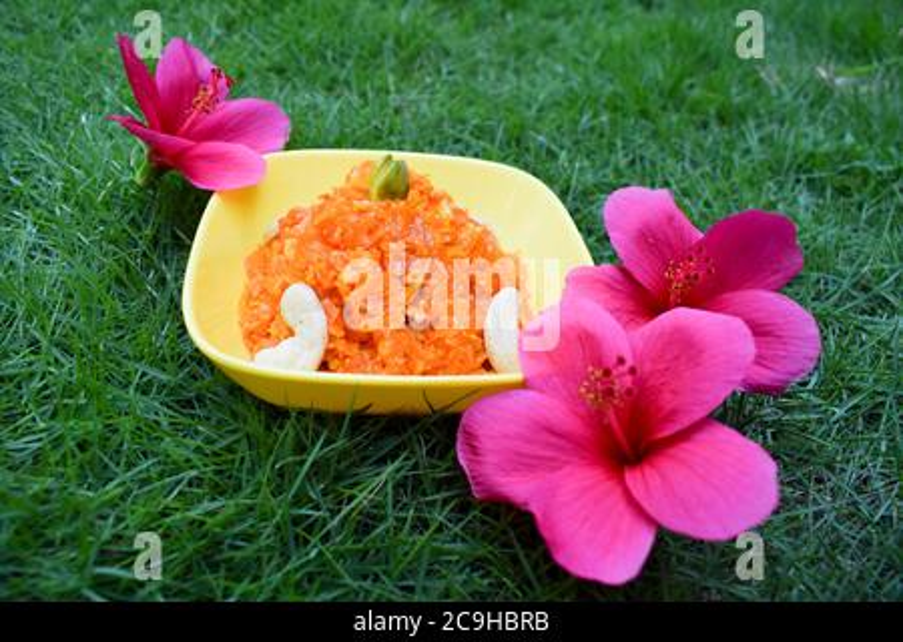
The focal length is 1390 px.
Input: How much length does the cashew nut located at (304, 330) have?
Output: Approx. 1.0 inches
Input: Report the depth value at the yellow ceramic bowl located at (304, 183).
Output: Approx. 19.4 inches
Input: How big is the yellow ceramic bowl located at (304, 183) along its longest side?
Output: Approx. 5.3 inches
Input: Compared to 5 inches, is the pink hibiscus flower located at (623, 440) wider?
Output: No
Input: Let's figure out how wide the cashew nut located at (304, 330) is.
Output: Approx. 0.5 inches
